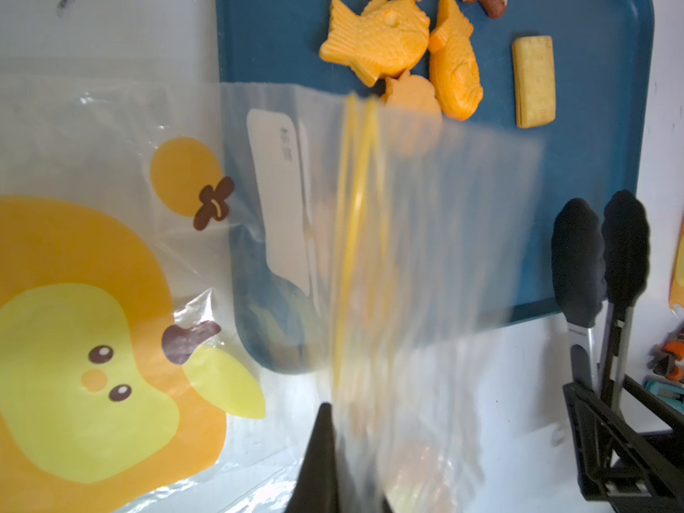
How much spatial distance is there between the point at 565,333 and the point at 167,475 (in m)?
0.33

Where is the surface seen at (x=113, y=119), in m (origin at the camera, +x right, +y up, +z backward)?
(-0.093, 0.052, -0.115)

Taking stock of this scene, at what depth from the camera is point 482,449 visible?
0.25 m

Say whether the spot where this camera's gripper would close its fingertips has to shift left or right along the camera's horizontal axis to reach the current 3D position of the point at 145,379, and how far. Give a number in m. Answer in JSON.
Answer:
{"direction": "left", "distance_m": 0.083}

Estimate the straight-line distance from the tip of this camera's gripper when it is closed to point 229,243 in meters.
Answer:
0.08

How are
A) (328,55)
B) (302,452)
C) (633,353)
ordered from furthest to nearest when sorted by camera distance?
(633,353) → (302,452) → (328,55)

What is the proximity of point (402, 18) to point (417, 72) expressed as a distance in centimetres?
3.0

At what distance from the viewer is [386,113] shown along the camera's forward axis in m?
0.16

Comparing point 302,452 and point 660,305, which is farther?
point 660,305

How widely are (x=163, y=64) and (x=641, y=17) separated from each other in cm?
39.8

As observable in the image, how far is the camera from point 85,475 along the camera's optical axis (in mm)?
116

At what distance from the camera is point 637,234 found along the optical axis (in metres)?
0.23

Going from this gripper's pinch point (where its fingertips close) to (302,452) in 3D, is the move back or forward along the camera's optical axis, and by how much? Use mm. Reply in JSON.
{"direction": "forward", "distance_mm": 67}

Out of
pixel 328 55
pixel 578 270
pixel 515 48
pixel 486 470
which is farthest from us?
pixel 486 470

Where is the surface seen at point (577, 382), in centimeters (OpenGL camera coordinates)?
(20.5, -10.3, -25.2)

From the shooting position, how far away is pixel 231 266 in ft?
0.43

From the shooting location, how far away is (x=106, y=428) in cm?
11.7

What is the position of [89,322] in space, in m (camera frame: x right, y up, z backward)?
(-0.099, -0.024, -0.112)

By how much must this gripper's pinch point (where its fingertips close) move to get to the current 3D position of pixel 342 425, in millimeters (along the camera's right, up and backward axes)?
(1, 5, 15)

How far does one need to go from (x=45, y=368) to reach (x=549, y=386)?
36.5 centimetres

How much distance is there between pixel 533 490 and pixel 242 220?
36.9 cm

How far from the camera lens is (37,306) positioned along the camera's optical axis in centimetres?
10.5

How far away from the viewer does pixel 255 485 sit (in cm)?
15.5

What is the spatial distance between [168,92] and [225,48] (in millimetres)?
31

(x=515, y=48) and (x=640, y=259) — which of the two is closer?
(x=515, y=48)

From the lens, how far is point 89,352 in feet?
0.37
